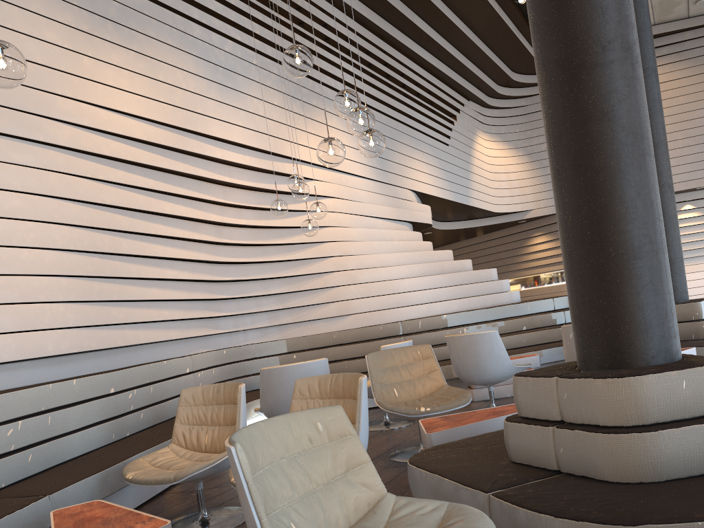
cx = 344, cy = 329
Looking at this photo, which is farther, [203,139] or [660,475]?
[203,139]

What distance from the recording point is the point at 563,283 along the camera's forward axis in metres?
15.1

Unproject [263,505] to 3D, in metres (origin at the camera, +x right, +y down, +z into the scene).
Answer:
(-0.22, 0.47, 1.61)

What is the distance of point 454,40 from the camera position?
10664 millimetres

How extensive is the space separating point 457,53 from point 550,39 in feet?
31.7

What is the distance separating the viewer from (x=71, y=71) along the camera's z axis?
4.34m

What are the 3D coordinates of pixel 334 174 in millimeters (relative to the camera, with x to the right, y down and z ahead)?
(-130, -1910, 7489)

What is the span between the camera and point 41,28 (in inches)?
164

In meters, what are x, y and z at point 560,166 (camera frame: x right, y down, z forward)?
(0.83, -0.63, 2.33)

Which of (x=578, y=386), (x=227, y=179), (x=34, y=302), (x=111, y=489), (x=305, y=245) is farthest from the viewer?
(x=305, y=245)

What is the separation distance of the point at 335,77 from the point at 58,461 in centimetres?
596

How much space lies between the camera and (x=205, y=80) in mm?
5573

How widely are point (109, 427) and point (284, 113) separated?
3923 millimetres

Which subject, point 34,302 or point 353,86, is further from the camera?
point 353,86

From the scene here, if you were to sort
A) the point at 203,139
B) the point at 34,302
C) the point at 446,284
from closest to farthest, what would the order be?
1. the point at 34,302
2. the point at 203,139
3. the point at 446,284

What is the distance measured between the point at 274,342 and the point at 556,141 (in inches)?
203

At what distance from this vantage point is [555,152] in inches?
92.3

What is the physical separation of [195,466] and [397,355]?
6.58 ft

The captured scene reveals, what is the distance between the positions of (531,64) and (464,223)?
11.7 ft

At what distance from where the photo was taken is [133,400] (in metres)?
4.87

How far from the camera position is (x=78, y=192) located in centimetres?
435

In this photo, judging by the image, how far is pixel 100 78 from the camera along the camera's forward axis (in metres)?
4.55

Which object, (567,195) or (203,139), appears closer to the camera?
(567,195)
